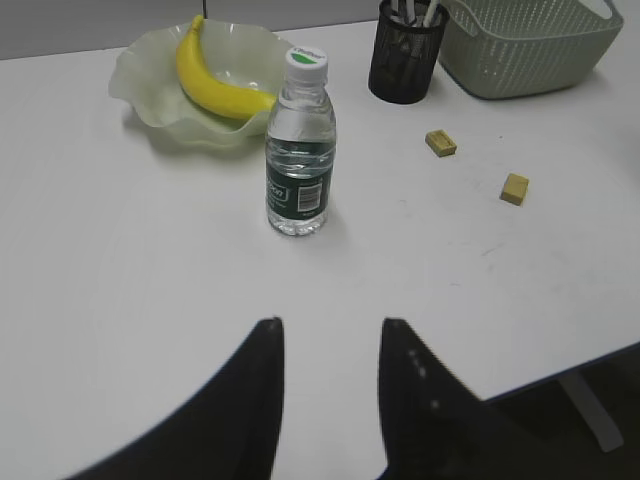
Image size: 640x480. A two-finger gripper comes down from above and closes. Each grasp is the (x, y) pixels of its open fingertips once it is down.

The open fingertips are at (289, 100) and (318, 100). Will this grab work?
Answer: No

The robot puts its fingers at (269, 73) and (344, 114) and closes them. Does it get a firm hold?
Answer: Yes

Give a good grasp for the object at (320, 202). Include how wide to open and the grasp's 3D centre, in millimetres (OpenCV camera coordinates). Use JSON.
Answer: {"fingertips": [[262, 98], [344, 102]], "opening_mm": 61, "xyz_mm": [-12, -90, 366]}

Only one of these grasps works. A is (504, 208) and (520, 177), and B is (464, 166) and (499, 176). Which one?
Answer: A

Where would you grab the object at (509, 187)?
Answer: [[492, 184], [533, 200]]

